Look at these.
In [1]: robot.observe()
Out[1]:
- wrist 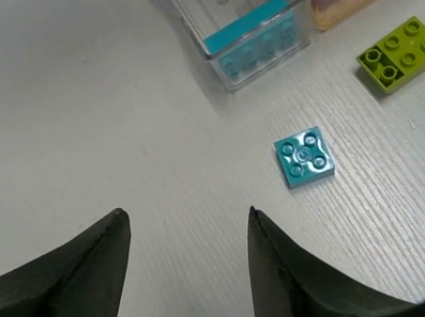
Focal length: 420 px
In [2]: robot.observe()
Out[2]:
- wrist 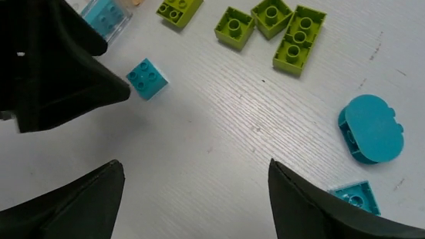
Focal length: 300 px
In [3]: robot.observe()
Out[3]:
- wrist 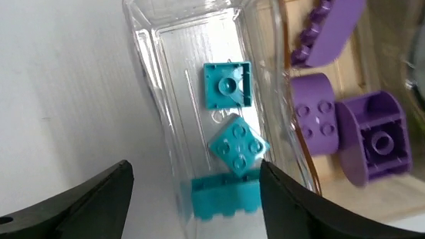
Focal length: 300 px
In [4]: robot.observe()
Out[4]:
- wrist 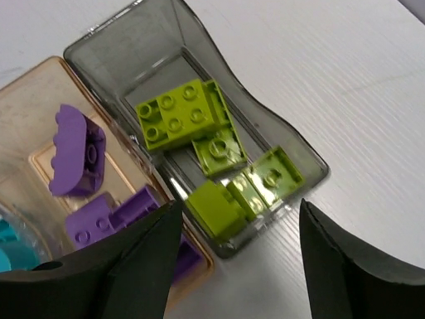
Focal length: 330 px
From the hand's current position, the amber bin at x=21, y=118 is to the left.
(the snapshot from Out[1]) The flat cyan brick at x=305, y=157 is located 152 millimeters from the end effector's fingertips.
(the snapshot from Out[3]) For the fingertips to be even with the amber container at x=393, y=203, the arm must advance 7 millimeters.
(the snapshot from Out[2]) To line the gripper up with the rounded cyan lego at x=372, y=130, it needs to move 152 millimeters to the right.
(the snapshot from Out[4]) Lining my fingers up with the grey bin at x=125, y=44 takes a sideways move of 82 millimeters to the left.
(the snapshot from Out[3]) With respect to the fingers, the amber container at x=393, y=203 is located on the right.
